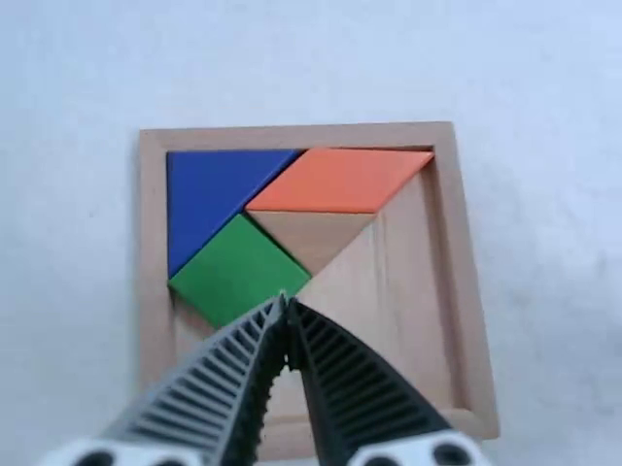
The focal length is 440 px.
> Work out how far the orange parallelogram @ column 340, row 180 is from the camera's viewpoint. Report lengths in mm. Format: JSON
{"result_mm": 155}
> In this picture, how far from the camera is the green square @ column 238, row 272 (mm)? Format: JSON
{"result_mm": 148}
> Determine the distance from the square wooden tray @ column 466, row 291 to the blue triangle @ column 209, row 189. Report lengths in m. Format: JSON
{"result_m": 0.095}
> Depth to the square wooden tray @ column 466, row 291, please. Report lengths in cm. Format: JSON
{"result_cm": 15.2}
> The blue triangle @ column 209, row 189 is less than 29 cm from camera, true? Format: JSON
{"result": true}
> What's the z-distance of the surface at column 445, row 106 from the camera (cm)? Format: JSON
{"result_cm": 16.0}
